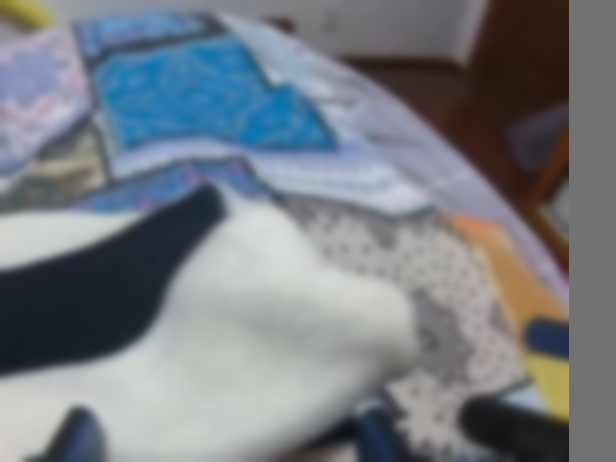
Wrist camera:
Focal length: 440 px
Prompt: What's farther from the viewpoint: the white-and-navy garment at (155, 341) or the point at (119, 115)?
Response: point at (119, 115)

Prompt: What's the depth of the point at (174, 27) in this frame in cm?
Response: 62.9

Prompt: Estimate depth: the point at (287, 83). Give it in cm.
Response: 56.7

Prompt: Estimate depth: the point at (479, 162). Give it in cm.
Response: 163.1

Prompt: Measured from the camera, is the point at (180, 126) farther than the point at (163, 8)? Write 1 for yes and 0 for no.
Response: 0

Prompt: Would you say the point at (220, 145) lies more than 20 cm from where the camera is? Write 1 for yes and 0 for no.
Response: 1

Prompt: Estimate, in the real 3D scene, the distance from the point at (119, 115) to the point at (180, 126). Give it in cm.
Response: 8.0

